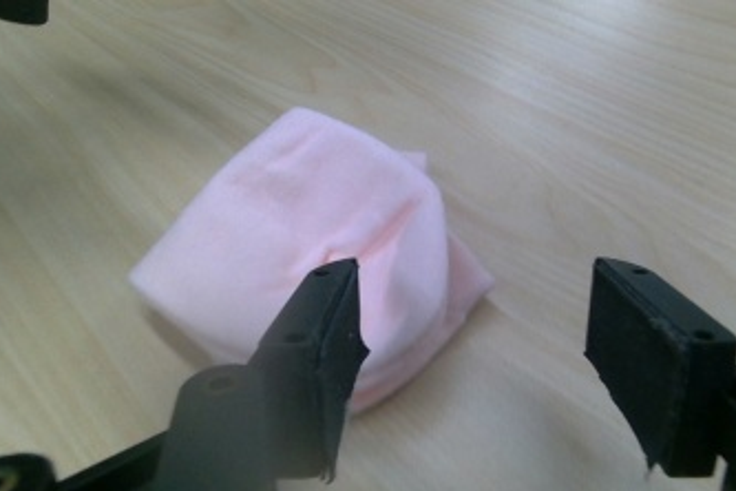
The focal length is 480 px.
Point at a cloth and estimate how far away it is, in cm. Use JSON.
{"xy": [317, 200], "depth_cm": 15.3}
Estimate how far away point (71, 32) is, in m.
0.28
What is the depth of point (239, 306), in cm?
13.1
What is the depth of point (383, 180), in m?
0.14
